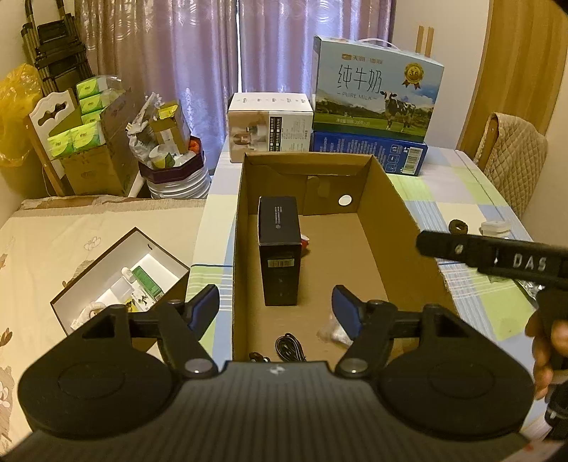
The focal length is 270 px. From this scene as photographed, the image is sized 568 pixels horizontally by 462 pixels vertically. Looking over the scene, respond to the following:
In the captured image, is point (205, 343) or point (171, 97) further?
point (171, 97)

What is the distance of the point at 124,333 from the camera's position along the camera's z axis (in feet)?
0.225

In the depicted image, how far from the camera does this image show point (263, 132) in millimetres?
550

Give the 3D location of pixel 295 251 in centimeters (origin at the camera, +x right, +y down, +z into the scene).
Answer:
(1.9, 2.8, 27.3)

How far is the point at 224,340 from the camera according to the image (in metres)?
0.313

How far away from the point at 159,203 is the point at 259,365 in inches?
37.71

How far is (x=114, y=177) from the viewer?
3.044 ft

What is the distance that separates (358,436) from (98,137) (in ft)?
3.480

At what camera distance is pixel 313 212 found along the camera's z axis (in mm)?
480

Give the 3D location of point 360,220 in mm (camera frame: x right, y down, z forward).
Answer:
(154, -8, 473)

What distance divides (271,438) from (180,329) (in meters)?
0.051

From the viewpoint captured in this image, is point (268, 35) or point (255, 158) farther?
point (268, 35)

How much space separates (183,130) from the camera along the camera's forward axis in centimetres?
103.1

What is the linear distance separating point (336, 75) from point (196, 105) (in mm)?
1267

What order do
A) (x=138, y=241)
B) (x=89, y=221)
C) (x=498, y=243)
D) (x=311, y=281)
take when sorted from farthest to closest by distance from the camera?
1. (x=89, y=221)
2. (x=138, y=241)
3. (x=311, y=281)
4. (x=498, y=243)

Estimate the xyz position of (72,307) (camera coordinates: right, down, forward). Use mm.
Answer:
(-549, 221, 529)

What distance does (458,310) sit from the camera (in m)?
0.340

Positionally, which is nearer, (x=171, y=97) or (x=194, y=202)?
(x=194, y=202)

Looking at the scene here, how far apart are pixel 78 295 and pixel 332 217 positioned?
671 millimetres

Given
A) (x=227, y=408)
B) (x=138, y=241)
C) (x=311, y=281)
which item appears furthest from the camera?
(x=138, y=241)

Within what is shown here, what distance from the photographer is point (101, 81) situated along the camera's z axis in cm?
92.7

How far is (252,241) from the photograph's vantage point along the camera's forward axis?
43.4cm

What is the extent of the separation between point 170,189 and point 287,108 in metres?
0.709
